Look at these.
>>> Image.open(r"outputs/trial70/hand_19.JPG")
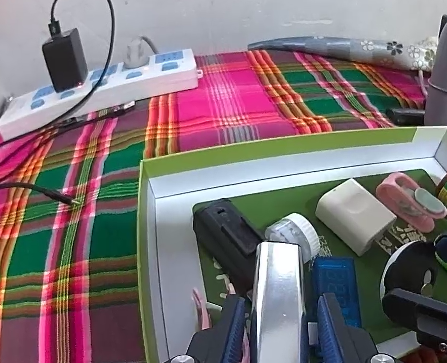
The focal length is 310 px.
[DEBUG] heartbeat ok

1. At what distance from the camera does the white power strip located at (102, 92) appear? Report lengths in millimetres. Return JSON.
{"result_mm": 316}
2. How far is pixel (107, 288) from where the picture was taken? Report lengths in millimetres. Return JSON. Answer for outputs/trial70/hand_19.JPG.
{"result_mm": 168}
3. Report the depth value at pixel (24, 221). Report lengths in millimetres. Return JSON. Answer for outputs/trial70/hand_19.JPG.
{"result_mm": 215}
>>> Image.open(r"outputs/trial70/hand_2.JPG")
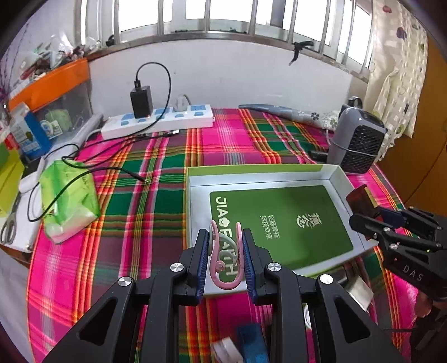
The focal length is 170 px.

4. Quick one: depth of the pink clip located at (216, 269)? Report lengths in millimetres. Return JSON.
{"result_mm": 100}
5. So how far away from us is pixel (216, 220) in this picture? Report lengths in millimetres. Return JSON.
{"result_mm": 198}
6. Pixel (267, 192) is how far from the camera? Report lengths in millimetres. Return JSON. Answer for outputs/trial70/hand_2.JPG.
{"result_mm": 232}
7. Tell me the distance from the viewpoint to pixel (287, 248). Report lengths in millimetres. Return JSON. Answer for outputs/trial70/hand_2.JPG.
{"result_mm": 180}
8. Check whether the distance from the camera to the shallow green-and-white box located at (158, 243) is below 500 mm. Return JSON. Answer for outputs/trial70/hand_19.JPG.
{"result": true}
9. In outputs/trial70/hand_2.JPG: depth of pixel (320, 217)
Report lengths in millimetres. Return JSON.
{"result_mm": 209}
